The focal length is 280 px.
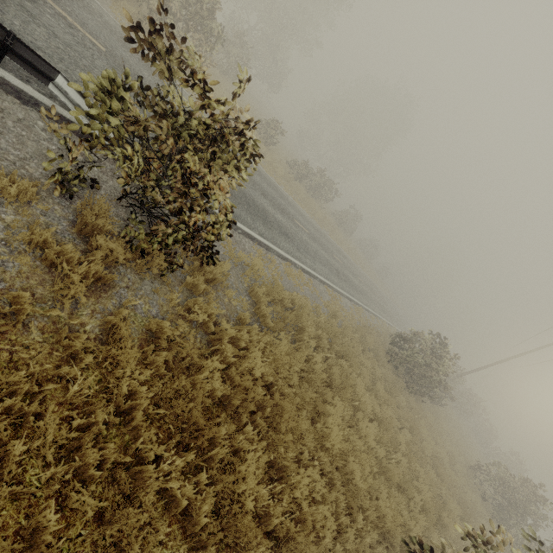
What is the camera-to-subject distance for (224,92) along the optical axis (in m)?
17.4

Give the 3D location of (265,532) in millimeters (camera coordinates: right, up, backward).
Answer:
(-155, -3674, -3965)

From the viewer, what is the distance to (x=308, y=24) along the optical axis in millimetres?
31734

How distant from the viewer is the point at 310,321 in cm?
829

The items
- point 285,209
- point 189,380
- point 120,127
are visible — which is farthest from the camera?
point 285,209

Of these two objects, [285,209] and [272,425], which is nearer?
[272,425]

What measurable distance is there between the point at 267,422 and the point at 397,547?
472cm

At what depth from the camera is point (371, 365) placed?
39.4 feet

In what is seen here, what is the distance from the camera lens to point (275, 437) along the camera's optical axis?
15.0 feet

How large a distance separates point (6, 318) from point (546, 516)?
82.7 feet

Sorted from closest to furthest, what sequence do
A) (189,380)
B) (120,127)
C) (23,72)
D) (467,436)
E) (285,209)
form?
(120,127) → (189,380) → (23,72) → (285,209) → (467,436)

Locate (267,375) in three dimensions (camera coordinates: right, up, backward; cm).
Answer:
(-18, -200, -558)

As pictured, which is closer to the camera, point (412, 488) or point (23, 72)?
point (23, 72)

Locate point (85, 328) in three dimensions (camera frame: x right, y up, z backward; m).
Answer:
(-2.31, -0.63, -3.33)

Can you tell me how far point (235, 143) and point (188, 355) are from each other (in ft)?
10.9

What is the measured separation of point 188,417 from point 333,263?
50.7 ft

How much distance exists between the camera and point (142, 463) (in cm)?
314

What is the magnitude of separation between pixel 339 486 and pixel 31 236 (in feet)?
21.3

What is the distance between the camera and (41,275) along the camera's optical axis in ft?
10.4

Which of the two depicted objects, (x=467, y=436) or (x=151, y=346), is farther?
(x=467, y=436)

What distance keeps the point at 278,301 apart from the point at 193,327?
355 centimetres
